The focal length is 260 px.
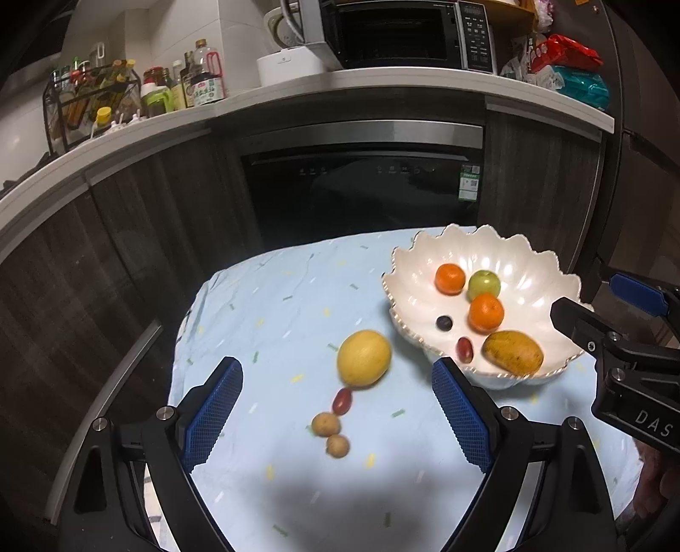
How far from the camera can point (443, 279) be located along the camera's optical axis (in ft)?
1.12

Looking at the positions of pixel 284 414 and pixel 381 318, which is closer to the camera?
pixel 284 414

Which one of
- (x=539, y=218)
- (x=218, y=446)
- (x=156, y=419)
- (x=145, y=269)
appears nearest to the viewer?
(x=156, y=419)

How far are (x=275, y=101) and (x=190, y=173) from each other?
0.26 metres

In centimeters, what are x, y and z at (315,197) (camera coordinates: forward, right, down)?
(62.3, -5.4, -22.7)

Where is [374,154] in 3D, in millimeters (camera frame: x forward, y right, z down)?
(511, 81, -292)

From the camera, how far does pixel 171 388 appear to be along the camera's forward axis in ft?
0.88

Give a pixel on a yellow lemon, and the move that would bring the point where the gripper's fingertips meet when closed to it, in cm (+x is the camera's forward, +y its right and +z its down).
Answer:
(364,358), offset (11.5, 2.7, 3.3)

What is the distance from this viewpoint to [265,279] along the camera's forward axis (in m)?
0.43

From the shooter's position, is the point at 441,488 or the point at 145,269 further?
the point at 145,269

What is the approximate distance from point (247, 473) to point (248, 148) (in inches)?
26.40

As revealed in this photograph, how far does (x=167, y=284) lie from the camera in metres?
0.49

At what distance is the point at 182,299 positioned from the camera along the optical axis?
0.54m

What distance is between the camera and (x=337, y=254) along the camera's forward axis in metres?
0.47

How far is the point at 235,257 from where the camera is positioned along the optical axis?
0.72 m

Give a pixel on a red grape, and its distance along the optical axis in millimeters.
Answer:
(342,401), 246 millimeters

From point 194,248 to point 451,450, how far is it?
63.1cm

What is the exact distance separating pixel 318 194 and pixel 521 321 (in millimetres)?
520

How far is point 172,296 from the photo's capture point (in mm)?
505
